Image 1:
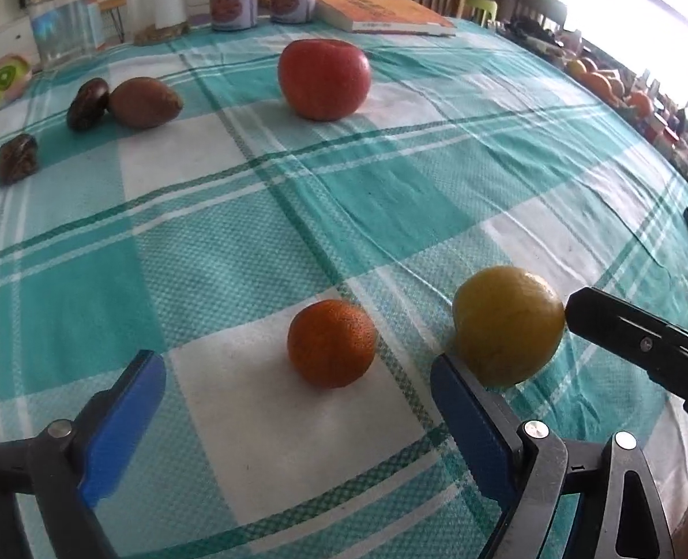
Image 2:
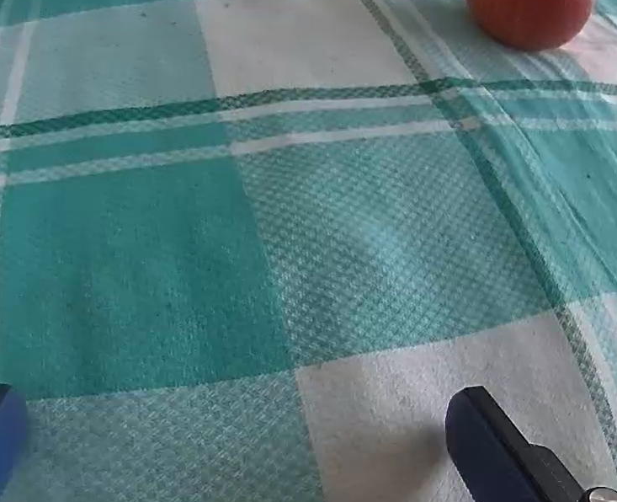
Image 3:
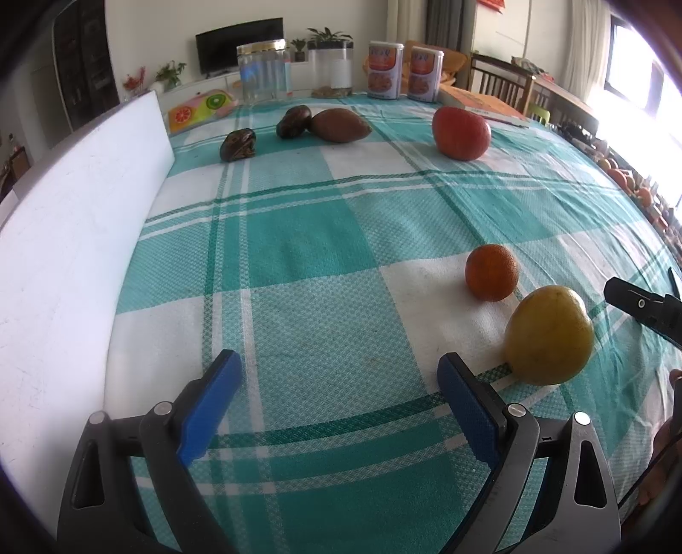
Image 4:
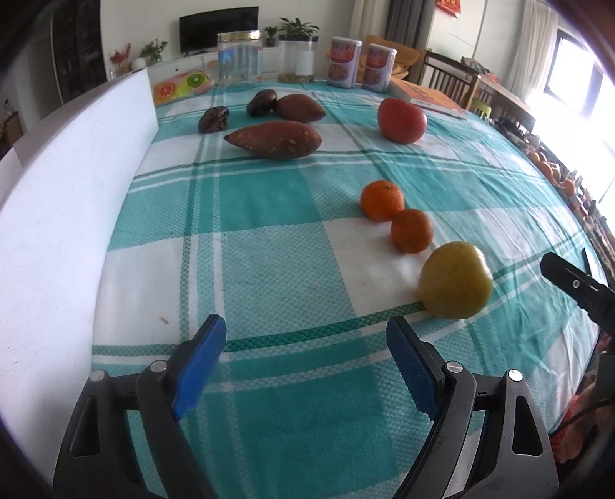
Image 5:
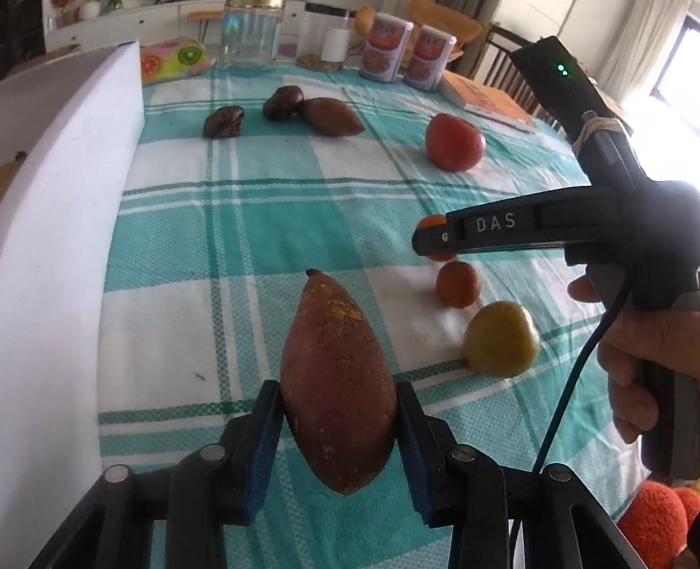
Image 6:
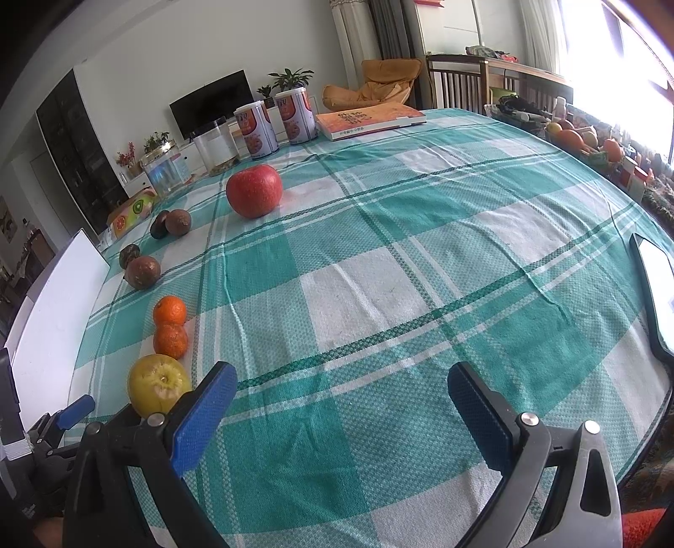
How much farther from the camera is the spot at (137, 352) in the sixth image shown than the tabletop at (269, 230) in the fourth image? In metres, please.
0.028 m
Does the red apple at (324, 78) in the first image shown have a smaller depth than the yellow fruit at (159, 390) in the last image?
no
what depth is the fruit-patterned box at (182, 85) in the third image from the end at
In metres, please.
0.321 m
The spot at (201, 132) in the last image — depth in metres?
0.411 m
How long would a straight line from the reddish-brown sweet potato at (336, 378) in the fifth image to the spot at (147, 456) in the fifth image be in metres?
0.111 m
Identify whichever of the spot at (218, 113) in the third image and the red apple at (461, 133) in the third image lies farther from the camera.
the spot at (218, 113) in the third image
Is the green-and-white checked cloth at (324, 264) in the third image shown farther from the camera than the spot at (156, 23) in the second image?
no
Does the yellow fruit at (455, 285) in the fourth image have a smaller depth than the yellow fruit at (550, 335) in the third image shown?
no
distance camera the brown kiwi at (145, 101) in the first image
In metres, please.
0.196 m
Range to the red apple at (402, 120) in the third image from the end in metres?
0.242 m
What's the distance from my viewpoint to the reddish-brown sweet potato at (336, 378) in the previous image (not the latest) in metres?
0.101 m
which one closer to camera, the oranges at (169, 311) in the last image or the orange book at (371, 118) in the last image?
the oranges
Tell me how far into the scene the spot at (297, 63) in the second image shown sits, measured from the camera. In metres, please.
0.190 m
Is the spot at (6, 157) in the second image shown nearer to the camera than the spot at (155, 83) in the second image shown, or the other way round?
the spot at (6, 157) in the second image shown
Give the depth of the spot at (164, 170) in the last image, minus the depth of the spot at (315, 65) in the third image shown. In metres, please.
0.055 m
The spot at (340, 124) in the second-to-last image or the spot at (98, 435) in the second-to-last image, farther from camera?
the spot at (340, 124) in the second-to-last image
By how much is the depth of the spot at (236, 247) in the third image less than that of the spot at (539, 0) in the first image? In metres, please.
1.803 m
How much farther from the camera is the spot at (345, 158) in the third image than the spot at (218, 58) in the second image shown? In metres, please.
0.047 m
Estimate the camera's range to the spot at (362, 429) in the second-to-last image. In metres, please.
0.093 m
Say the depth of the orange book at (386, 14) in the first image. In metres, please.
0.410 m
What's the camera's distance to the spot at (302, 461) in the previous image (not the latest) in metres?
0.145 m
